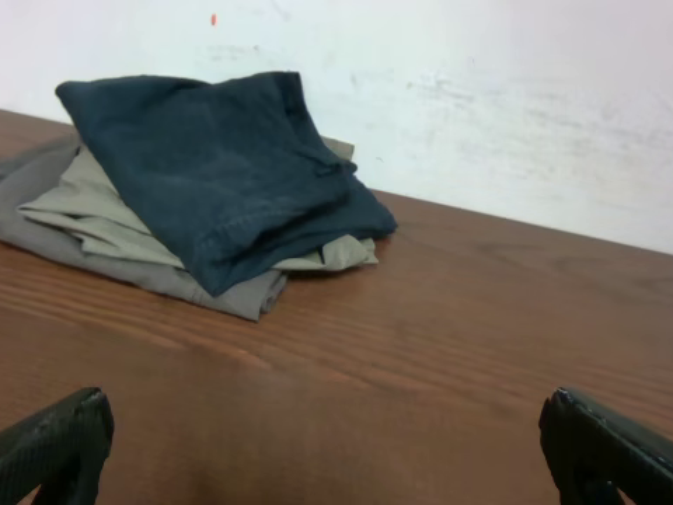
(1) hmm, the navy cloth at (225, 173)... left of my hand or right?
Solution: Left.
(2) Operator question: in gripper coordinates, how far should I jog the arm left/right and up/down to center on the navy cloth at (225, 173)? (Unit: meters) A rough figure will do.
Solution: 0.10 m left, 0.04 m down.
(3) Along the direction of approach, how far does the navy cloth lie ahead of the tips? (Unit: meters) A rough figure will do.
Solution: 0.33 m forward.
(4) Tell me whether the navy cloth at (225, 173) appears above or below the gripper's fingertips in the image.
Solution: Above.
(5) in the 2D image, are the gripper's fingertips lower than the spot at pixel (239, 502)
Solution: No.
